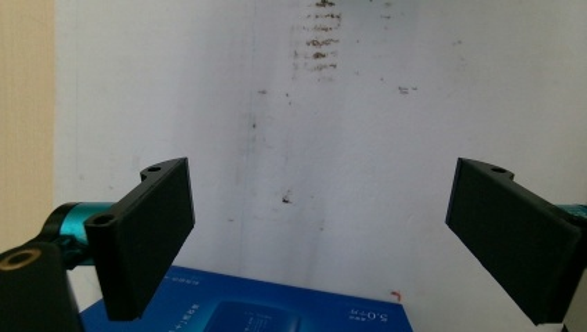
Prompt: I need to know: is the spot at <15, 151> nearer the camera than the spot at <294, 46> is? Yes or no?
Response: no

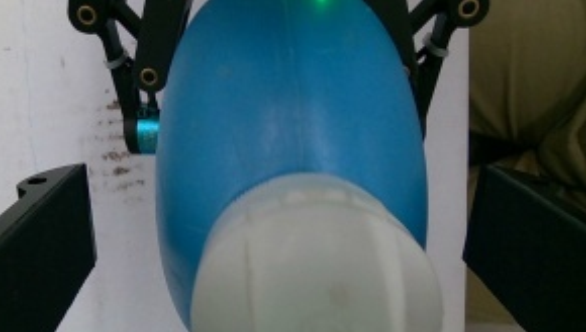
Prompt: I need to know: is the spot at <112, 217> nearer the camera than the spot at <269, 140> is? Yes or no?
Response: no

